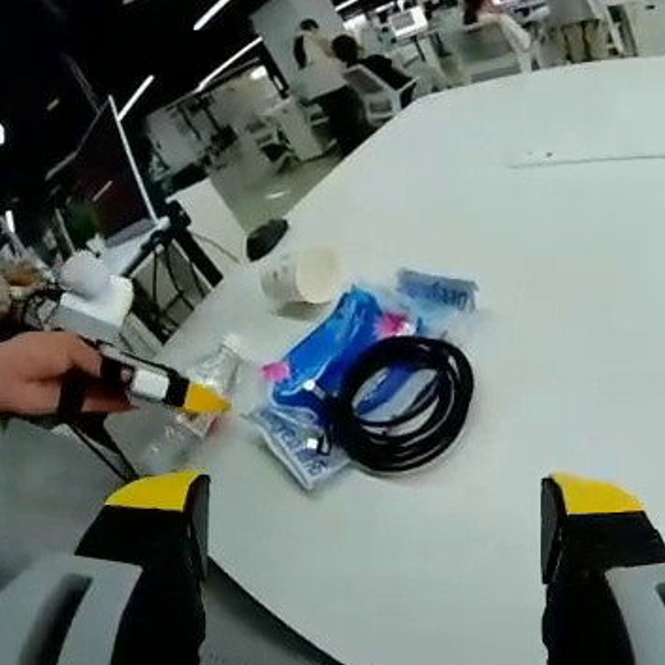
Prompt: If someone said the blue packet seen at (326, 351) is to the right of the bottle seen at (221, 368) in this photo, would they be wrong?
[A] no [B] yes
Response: A

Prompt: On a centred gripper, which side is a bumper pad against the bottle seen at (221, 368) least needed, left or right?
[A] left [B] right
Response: B

